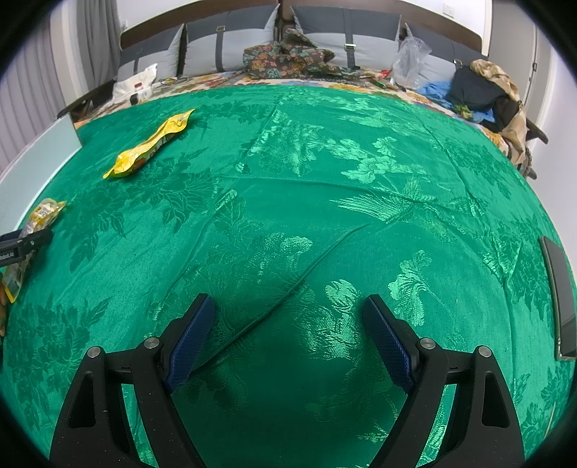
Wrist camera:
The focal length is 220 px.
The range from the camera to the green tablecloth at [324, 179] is 18.3 cm.
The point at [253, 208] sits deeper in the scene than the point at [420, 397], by 11.9 cm.
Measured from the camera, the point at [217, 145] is 22.8 cm away.
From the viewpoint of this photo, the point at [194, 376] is 9.2 cm away.
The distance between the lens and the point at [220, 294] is 12.2 cm.
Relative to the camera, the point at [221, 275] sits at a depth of 12.9 cm.
